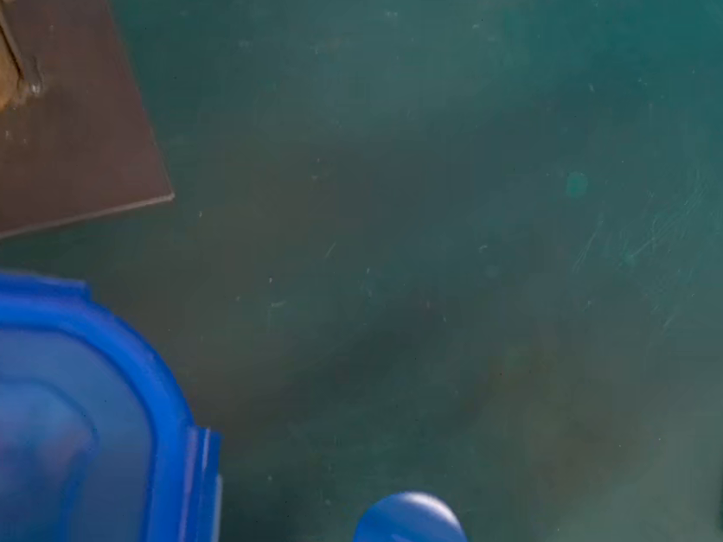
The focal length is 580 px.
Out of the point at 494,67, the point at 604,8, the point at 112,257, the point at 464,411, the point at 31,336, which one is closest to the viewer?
the point at 31,336

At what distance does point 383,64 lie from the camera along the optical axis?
32.5 centimetres

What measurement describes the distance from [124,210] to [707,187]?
1.159 ft

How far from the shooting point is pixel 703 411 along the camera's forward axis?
318mm

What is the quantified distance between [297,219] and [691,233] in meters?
0.25

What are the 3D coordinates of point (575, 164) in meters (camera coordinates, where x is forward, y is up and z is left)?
(0.344, 0.060, -0.133)

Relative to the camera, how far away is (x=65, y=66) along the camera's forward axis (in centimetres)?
27.5

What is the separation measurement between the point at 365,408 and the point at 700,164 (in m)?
0.28

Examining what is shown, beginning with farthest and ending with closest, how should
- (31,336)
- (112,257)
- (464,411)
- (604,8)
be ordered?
(604,8) → (464,411) → (112,257) → (31,336)

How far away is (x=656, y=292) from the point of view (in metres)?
0.33

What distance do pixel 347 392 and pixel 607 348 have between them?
151 mm

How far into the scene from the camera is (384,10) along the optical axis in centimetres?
33.5

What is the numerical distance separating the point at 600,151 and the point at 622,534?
0.21m

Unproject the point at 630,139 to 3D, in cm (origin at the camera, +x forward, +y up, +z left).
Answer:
(36.2, 7.9, -17.8)

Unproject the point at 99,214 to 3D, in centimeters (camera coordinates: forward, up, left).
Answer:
(26.2, 2.1, 10.7)

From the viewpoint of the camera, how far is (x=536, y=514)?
0.28m

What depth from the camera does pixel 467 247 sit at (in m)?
0.31

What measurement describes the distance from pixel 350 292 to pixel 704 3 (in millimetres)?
369

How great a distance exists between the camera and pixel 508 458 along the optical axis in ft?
0.92

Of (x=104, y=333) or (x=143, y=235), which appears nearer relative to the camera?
(x=104, y=333)

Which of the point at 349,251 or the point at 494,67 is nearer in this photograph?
the point at 349,251

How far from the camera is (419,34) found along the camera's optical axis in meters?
0.34

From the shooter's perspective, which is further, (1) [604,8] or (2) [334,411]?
(1) [604,8]
